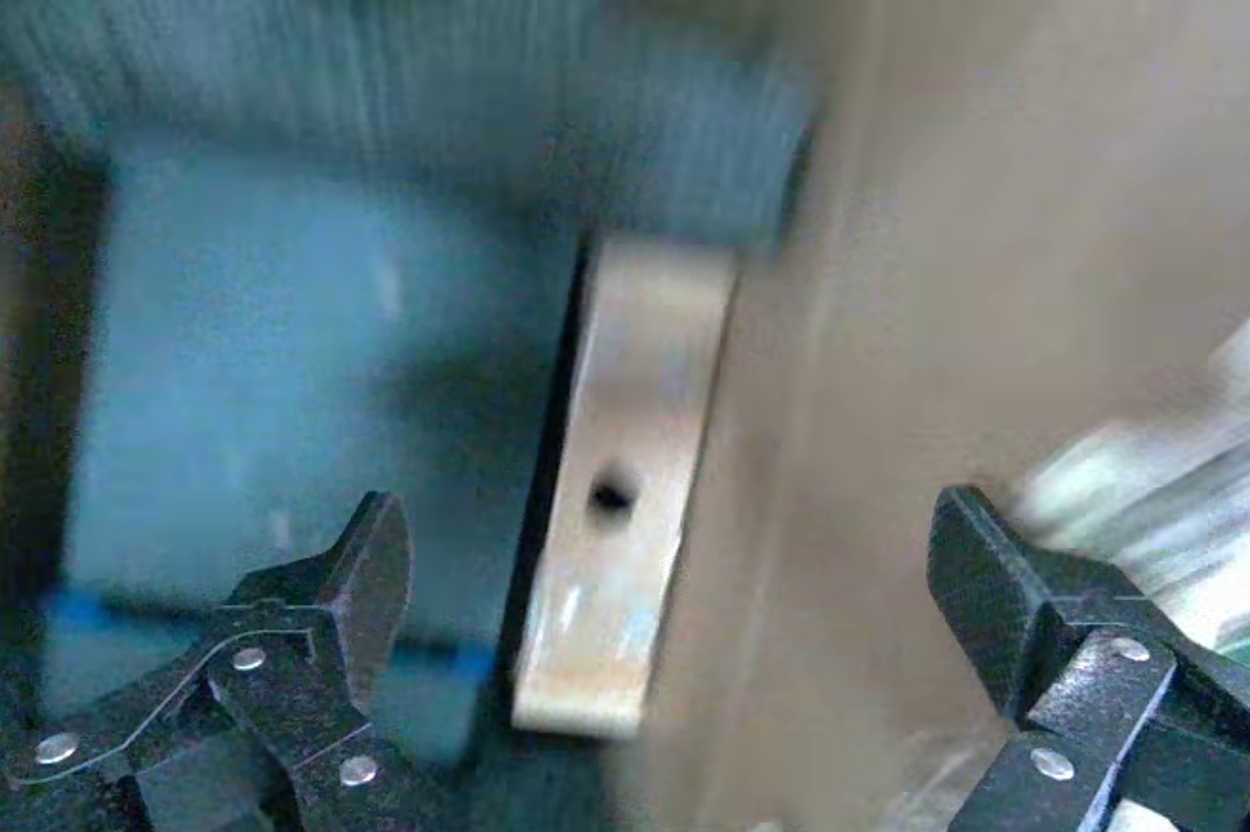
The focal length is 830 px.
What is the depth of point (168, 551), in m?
0.296
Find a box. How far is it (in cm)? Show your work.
Location: (614, 593)
Endpoints: (557, 478), (686, 504)
Span in pixels = √((686 − 557)² + (504 − 478)²) = 132 px
Physical span ≈ 5.0 cm
Depth = focal length × physical span ÷ span in pixels = 830 × 5.0 ÷ 132 = 31.4 cm
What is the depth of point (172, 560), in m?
0.297
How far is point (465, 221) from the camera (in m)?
0.290
